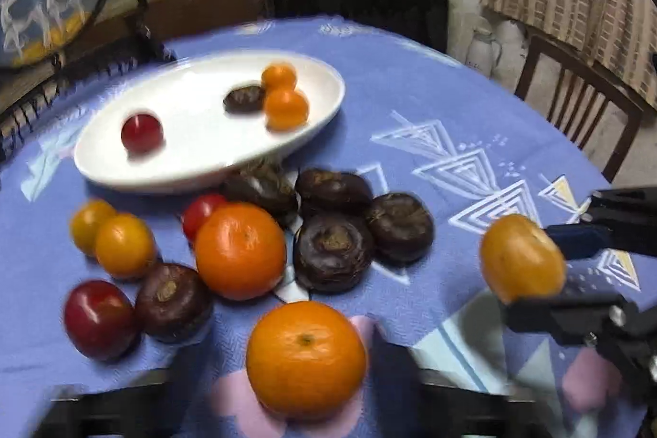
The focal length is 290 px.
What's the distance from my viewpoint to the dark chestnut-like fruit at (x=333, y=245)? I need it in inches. About 5.4 in
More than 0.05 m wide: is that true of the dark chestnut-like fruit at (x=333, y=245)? Nope
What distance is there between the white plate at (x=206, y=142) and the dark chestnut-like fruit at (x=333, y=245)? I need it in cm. About 15.6 cm
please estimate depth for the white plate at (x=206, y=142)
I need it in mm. About 229 mm
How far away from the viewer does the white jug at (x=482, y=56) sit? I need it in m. About 0.927 m
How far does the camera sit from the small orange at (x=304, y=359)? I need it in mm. About 89 mm
